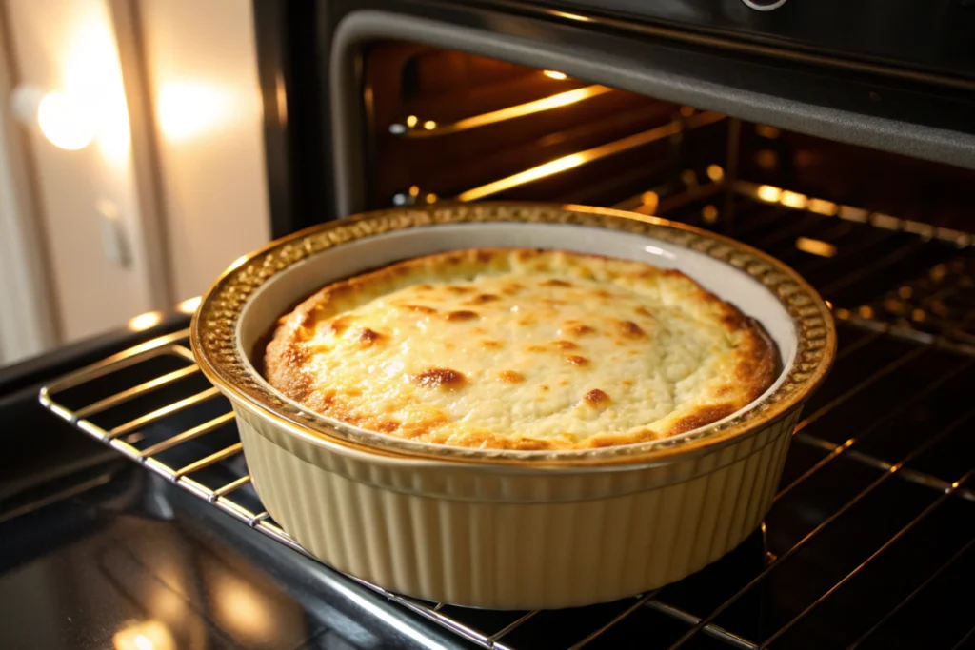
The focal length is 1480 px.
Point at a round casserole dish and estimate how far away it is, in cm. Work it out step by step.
Position in the image: (508, 490)
Edges: (235, 407), (785, 442)
Span in pixels = sqrt((785 - 235)^2 + (442 - 407)^2) = 551 px
True span: about 21.2 cm
Depth = focal length * true span / span in pixels = 1480 * 21.2 / 551 = 56.9 cm
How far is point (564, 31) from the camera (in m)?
0.602
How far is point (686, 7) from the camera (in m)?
0.558
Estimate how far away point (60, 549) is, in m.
0.630
